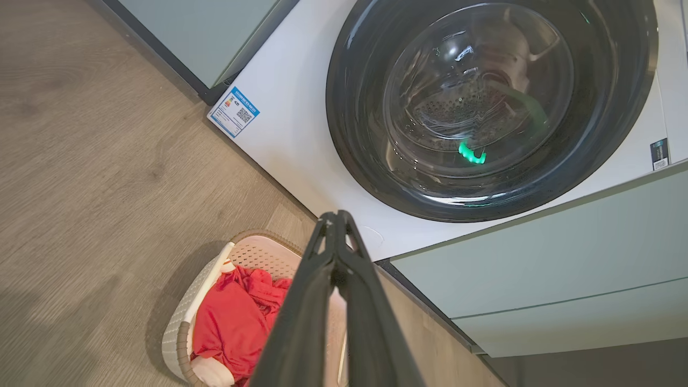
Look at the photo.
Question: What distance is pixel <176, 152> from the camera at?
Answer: 53.3cm

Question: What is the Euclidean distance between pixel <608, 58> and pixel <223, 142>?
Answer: 71.6cm

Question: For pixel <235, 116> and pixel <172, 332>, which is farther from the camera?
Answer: Pixel <235, 116>

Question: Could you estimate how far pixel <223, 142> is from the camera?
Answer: 62.7cm

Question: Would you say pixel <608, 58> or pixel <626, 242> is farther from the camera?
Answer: Pixel <626, 242>

